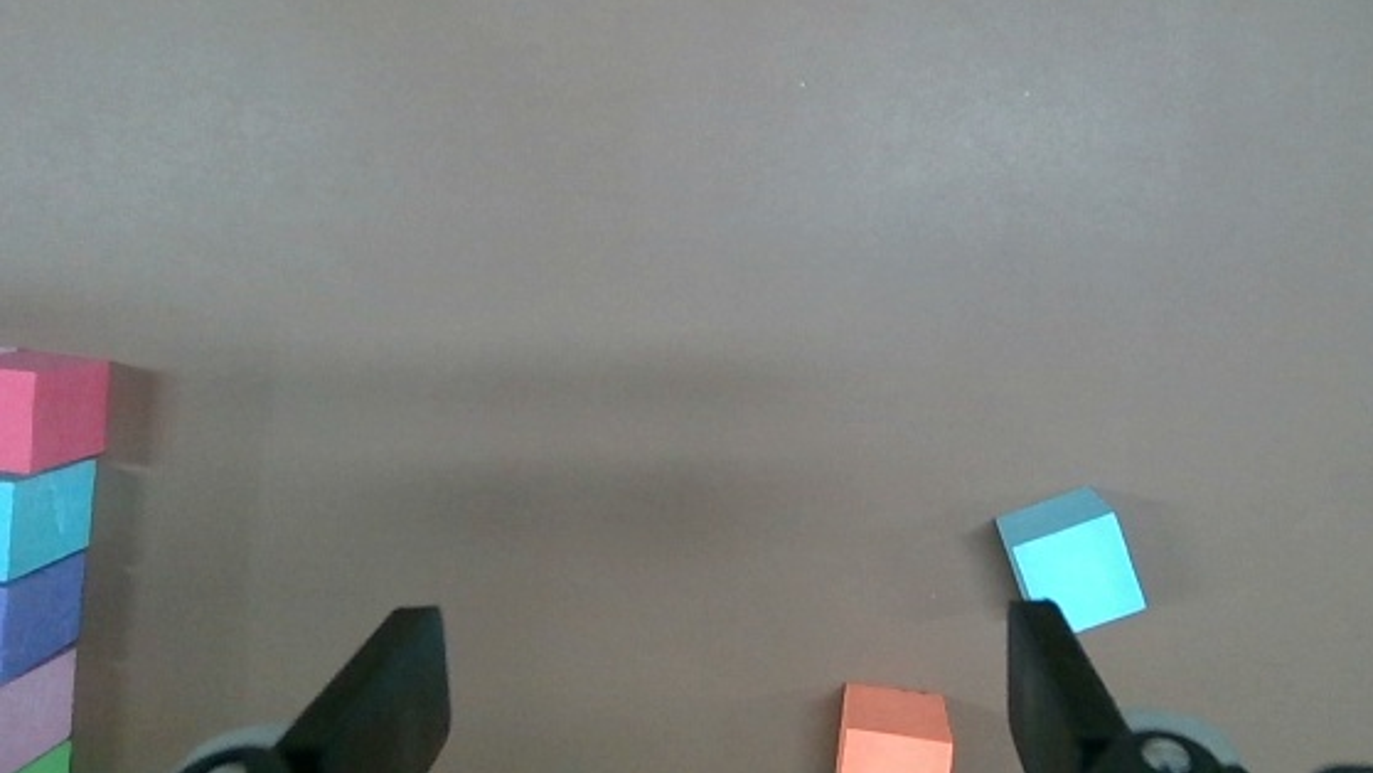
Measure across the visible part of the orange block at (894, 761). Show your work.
Actual size ≈ 6.5 cm
Edge pixels: (839, 755), (952, 769)
Size in the image = √((952 - 839)² + (769 - 755)²) = 114 px
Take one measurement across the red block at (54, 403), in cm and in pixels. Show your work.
Actual size ≈ 6.7 cm
Edge pixels: (54, 355), (54, 466)
Size in the image = 466 - 355 = 111 px
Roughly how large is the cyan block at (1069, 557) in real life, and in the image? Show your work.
Actual size ≈ 7.4 cm
Edge pixels: (1050, 501), (1093, 627)
Size in the image = √((1093 - 1050)² + (627 - 501)²) = 133 px
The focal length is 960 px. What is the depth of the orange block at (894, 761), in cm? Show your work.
Distance = focal length × actual size / size in the image = 960 × 6.5 / 114 = 54.7 cm
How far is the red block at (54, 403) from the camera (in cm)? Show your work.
Distance = focal length × actual size / size in the image = 960 × 6.7 / 111 = 57.9 cm
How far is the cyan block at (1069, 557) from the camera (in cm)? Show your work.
Distance = focal length × actual size / size in the image = 960 × 7.4 / 133 = 53.4 cm
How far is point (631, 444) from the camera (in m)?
0.598
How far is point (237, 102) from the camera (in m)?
0.598
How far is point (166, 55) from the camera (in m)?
0.599
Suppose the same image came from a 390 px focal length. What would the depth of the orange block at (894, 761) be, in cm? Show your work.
Distance = focal length × actual size / size in the image = 390 × 6.5 / 114 = 22.2 cm
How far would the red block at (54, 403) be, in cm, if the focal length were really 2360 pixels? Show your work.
Distance = focal length × actual size / size in the image = 2360 × 6.7 / 111 = 142.5 cm
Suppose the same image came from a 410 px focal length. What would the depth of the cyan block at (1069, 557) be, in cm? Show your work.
Distance = focal length × actual size / size in the image = 410 × 7.4 / 133 = 22.8 cm
